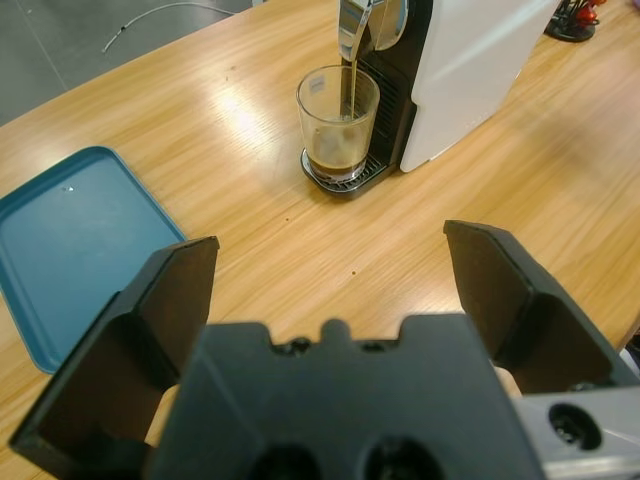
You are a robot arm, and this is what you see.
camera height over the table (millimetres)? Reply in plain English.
The camera is at 288 mm.
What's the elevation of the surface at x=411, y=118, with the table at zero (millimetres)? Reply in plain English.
It's 83 mm up.
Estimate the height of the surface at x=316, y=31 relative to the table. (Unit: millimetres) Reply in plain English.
It's 0 mm up.
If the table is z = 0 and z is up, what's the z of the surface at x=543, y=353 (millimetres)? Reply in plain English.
Its height is 211 mm.
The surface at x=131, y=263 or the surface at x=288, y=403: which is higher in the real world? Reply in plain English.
The surface at x=288, y=403 is higher.
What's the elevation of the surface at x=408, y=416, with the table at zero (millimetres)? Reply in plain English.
Its height is 240 mm.
